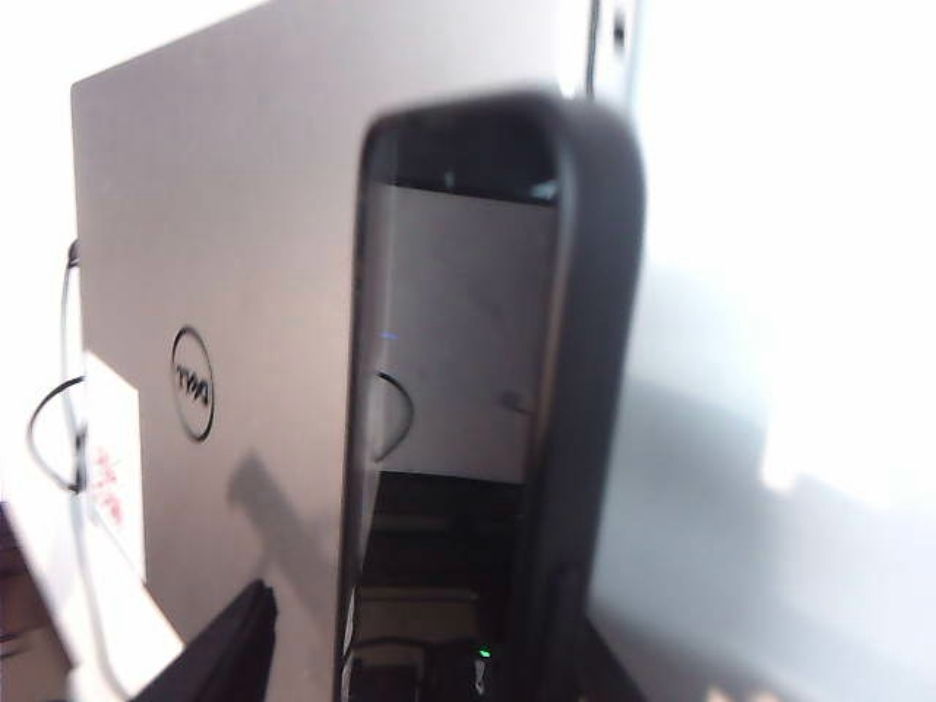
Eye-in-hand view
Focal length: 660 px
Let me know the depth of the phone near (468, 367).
about 5.0 inches
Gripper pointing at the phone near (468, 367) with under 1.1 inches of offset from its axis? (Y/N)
Y
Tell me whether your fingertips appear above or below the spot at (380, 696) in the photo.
above
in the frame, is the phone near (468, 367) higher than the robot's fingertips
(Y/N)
Y
